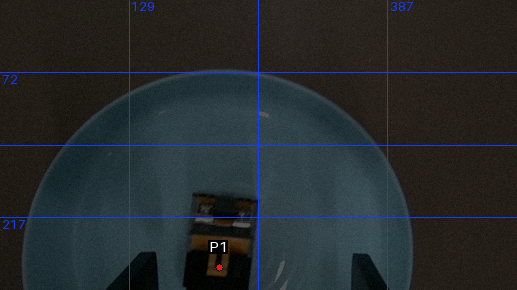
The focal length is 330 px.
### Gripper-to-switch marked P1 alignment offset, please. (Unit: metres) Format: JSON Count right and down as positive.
{"right_m": -0.013, "down_m": -0.013}

